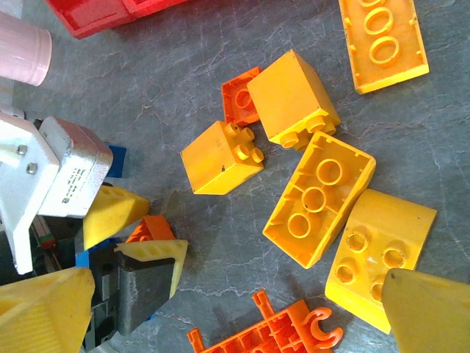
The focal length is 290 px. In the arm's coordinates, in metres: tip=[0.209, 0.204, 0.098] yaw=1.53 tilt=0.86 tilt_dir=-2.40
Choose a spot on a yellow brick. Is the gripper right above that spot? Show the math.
Yellow brick: at (222, 158)
Going straight down, the gripper lands at: (319, 256)
Gap right in the image ≈ -0.053 m
Gap up in the image ≈ 0.053 m
Image right, in the arm's axes = (cos(yaw), sin(yaw)) = (cos(1.53), sin(1.53)) = (0.041, 0.999)
Image up, in the arm's axes = (-sin(yaw), cos(yaw)) = (-0.999, 0.041)
Move = gap right × image right + gap up × image up = -0.053 × (0.041, 0.999) + 0.053 × (-0.999, 0.041) = (-0.055, -0.051) m
New position = tip + move = (0.209, 0.204) + (-0.055, -0.051) = (0.154, 0.153) m
Length of the move = √((-0.055)² + (-0.051)²) = 0.075 m
Lined up (within 0.02 m)? 0.075 ≥ 0.02, so no
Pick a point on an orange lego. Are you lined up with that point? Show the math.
Orange lego: at (240, 112)
Going straight down, the gripper lands at: (319, 256)
Gap right in the image ≈ -0.058 m
Gap up in the image ≈ 0.088 m
Image right, in the arm's axes = (cos(yaw), sin(yaw)) = (cos(1.53), sin(1.53)) = (0.041, 0.999)
Image up, in the arm's axes = (-sin(yaw), cos(yaw)) = (-0.999, 0.041)
Move = gap right × image right + gap up × image up = -0.058 × (0.041, 0.999) + 0.088 × (-0.999, 0.041) = (-0.090, -0.054) m
New position = tip + move = (0.209, 0.204) + (-0.090, -0.054) = (0.119, 0.150) m
Length of the move = √((-0.090)² + (-0.054)²) = 0.105 m
Lined up (within 0.02 m)? 0.105 ≥ 0.02, so no
